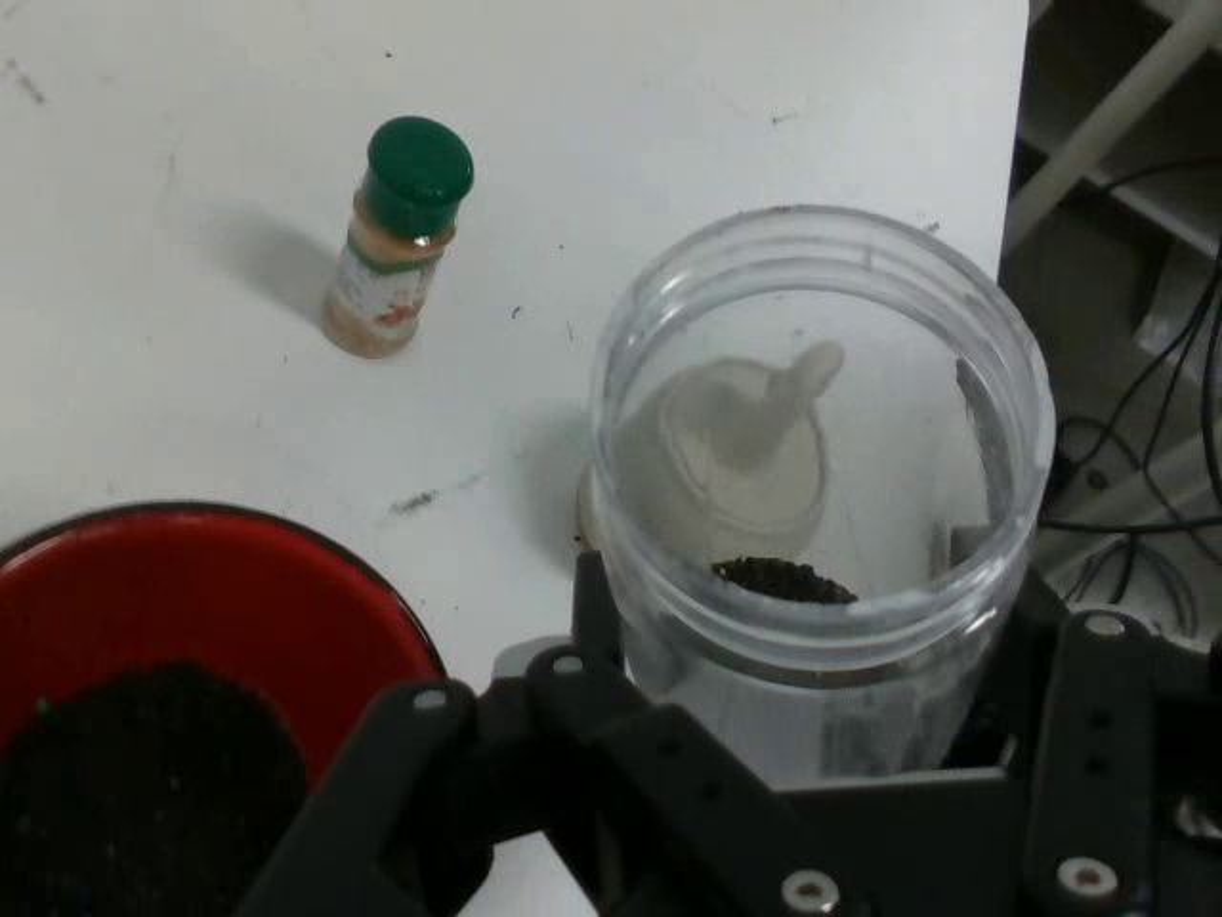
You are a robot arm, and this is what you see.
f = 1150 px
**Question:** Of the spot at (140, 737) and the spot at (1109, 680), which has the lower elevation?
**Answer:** The spot at (140, 737).

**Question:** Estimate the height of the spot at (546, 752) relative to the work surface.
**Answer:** 25.9 cm.

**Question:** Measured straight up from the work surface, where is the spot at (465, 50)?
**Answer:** 0.0 cm.

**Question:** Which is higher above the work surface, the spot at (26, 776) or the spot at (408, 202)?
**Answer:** The spot at (408, 202).

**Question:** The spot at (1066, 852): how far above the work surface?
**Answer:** 30.8 cm.

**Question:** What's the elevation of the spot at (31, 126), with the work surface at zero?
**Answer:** 0.0 cm.

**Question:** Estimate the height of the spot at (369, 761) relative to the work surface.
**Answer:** 26.5 cm.

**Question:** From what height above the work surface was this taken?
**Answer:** 38.9 cm.

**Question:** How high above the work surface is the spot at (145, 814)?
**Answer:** 1.8 cm.

